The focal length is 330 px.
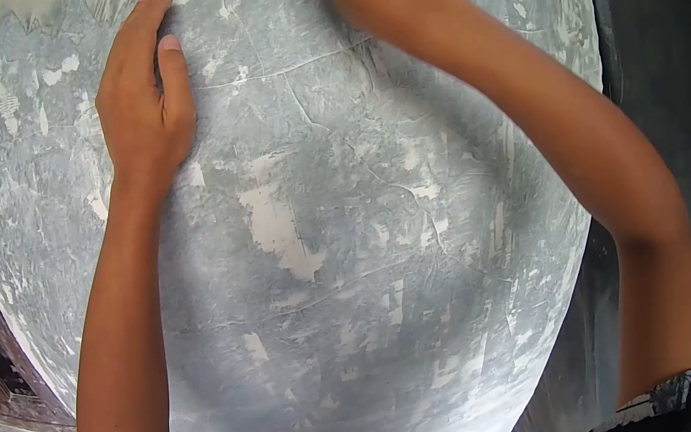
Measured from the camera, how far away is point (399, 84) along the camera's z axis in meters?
0.292

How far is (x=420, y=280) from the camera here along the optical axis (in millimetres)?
379

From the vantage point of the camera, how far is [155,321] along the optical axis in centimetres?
21.0

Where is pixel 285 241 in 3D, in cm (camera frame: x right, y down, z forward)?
(-5.8, 2.5, 31.5)

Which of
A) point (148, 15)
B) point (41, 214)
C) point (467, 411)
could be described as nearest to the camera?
point (148, 15)

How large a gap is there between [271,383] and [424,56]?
1.289 ft

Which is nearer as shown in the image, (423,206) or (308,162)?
(308,162)

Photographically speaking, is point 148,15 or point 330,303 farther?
point 330,303

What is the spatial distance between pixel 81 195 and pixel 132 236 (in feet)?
0.360

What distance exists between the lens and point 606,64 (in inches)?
13.74

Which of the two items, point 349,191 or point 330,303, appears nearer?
point 349,191

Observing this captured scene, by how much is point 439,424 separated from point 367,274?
16.24 inches

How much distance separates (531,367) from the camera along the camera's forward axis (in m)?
0.562

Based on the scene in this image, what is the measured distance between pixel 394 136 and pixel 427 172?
0.053 m

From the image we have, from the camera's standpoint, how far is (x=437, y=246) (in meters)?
0.369

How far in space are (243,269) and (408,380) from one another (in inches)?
11.95

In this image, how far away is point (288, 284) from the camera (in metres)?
0.333

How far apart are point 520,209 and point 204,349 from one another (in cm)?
42.3

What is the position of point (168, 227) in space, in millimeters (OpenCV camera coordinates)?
(-163, 11, 277)

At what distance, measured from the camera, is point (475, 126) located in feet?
1.081

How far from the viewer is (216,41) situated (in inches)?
9.17

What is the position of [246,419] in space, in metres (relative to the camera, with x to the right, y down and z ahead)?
(-0.135, 0.293, 0.394)

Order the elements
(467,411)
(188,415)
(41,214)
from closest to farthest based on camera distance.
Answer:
(41,214)
(188,415)
(467,411)
